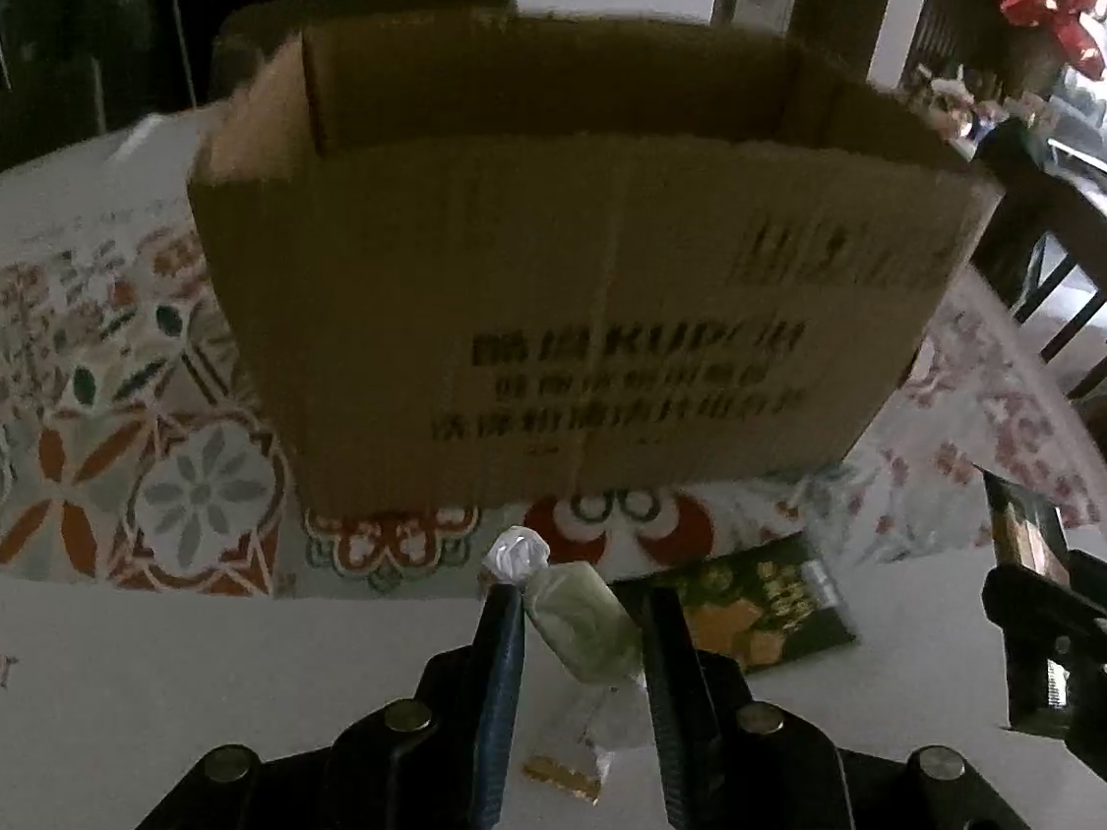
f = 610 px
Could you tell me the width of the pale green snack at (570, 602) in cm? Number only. 1.7
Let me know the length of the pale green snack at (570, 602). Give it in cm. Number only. 2.8
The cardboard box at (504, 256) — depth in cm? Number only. 13.8
